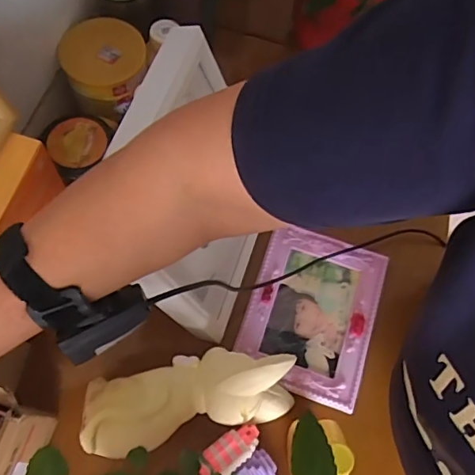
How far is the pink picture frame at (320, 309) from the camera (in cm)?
61.6
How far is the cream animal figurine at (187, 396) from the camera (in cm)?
53.0
